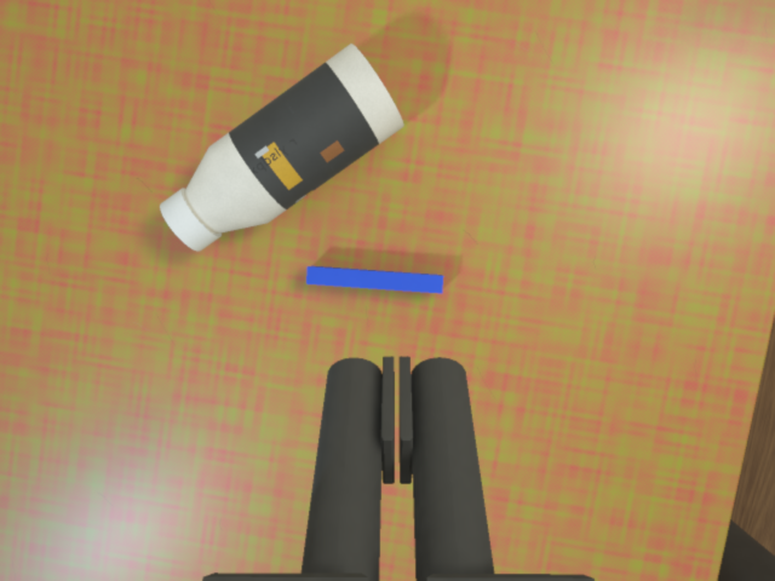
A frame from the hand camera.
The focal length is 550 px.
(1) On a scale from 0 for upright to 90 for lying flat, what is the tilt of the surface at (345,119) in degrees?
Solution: 66°
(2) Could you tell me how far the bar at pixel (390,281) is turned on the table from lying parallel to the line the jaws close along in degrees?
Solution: 4°
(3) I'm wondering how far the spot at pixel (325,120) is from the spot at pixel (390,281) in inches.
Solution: 3.4 in
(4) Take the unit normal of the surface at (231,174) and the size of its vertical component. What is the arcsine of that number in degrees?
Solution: 89°
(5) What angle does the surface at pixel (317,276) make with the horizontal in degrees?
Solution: 0°
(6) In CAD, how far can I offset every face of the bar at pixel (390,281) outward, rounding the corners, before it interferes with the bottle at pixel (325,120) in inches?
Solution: 1.2 in
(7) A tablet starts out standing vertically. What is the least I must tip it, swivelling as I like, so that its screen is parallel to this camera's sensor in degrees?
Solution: 85°
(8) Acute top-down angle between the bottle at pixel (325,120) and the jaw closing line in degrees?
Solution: 34°
